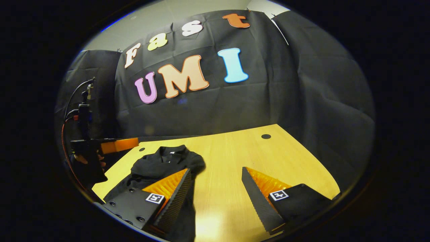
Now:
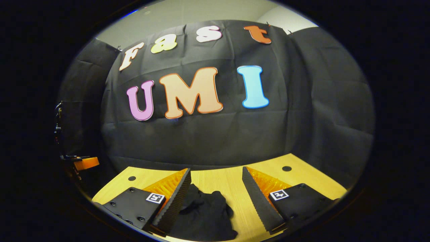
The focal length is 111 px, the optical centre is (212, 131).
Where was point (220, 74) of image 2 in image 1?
[204, 59]
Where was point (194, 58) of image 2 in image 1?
[182, 50]
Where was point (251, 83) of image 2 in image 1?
[231, 63]
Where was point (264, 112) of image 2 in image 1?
[245, 85]
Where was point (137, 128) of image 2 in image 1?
[146, 110]
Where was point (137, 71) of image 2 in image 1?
[140, 66]
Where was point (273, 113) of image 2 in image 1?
[253, 85]
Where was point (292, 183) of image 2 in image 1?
[264, 146]
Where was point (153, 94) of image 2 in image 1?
[155, 81]
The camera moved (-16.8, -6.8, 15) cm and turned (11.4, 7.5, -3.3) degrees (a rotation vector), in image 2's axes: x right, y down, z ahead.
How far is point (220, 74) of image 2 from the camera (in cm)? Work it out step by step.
Same point in image 1: (204, 59)
Lens distortion: too large to triangulate
Estimated depth ~ 58.0 cm
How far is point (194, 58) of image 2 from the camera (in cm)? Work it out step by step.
Same point in image 1: (182, 50)
Lens distortion: too large to triangulate
Estimated depth ~ 57.0 cm
